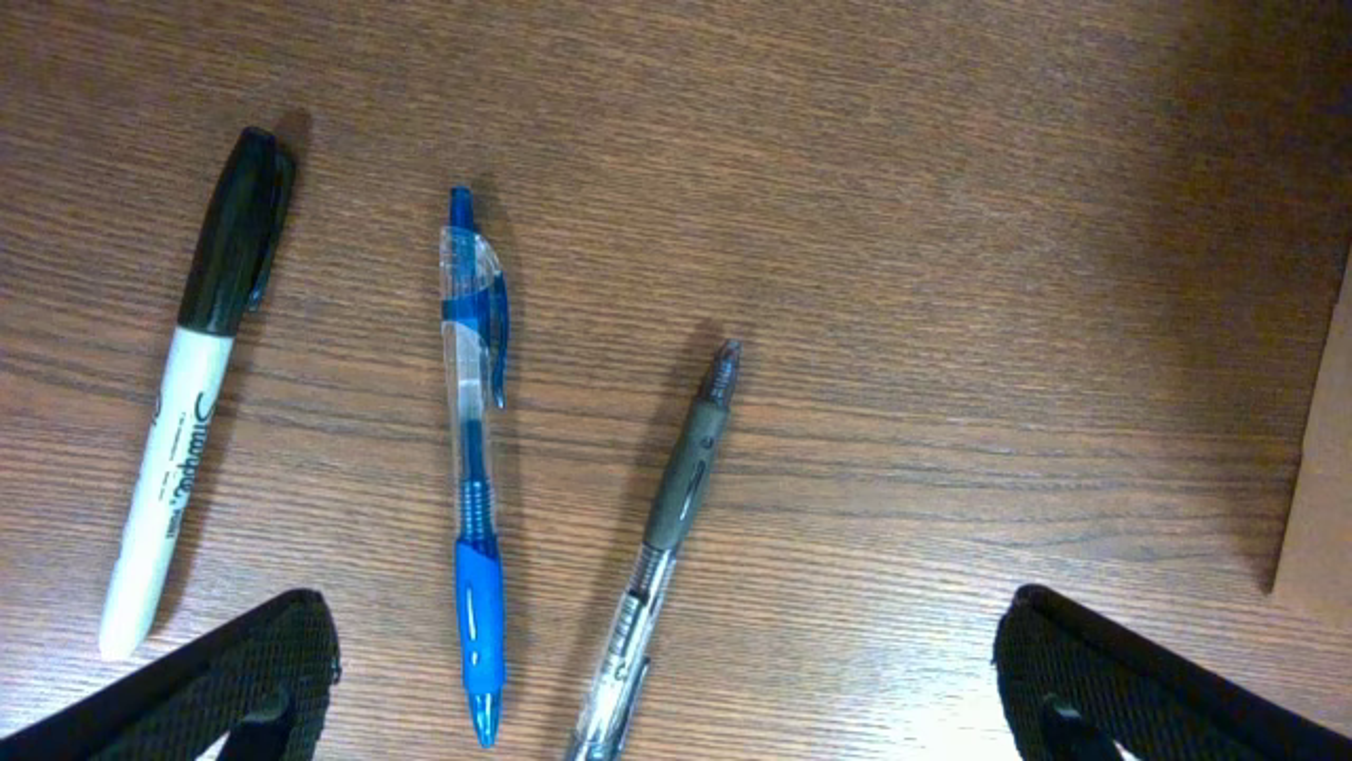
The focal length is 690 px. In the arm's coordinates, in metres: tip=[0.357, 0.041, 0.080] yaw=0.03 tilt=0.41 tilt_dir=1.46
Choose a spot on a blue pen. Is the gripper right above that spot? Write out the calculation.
Blue pen: pixel (476, 324)
Going straight down, the gripper lands at: (655, 496)
Offset right in the image ≈ -0.045 m
Offset up in the image ≈ 0.044 m
Image right, in the arm's axes = (cos(yaw), sin(yaw)) = (cos(0.03), sin(0.03)) = (1.000, 0.030)
Image up, in the arm's axes = (-sin(yaw), cos(yaw)) = (-0.030, 1.000)
Move = offset right · image right + offset up · image up = -0.045 · (1.000, 0.030) + 0.044 · (-0.030, 1.000) = (-0.046, 0.043) m
Target = tip + move = (0.357, 0.041) + (-0.046, 0.043) = (0.311, 0.084) m
Length of the move = √((-0.046)² + 0.043²) = 0.063 m
Lined up (within 0.02 m)? 0.063 ≥ 0.02, so no
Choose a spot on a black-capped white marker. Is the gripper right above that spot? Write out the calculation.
Black-capped white marker: pixel (246, 212)
Going straight down, the gripper lands at: (655, 496)
Offset right in the image ≈ -0.098 m
Offset up in the image ≈ 0.070 m
Image right, in the arm's axes = (cos(yaw), sin(yaw)) = (cos(0.03), sin(0.03)) = (1.000, 0.030)
Image up, in the arm's axes = (-sin(yaw), cos(yaw)) = (-0.030, 1.000)
Move = offset right · image right + offset up · image up = -0.098 · (1.000, 0.030) + 0.070 · (-0.030, 1.000) = (-0.100, 0.067) m
Target = tip + move = (0.357, 0.041) + (-0.100, 0.067) = (0.257, 0.108) m
Length of the move = √((-0.100)² + 0.067²) = 0.120 m
Lined up (within 0.02 m)? 0.120 ≥ 0.02, so no
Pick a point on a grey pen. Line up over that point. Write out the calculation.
Grey pen: pixel (613, 698)
Going straight down, the gripper lands at: (655, 496)
Offset right in the image ≈ -0.011 m
Offset up in the image ≈ -0.053 m
Image right, in the arm's axes = (cos(yaw), sin(yaw)) = (cos(0.03), sin(0.03)) = (1.000, 0.030)
Image up, in the arm's axes = (-sin(yaw), cos(yaw)) = (-0.030, 1.000)
Move = offset right · image right + offset up · image up = -0.011 · (1.000, 0.030) + (-0.053) · (-0.030, 1.000) = (-0.009, -0.053) m
Target = tip + move = (0.357, 0.041) + (-0.009, -0.053) = (0.348, -0.012) m
Length of the move = √((-0.009)² + (-0.053)²) = 0.054 m
Lined up to begin with (within 0.02 m)? 0.054 ≥ 0.02, so no
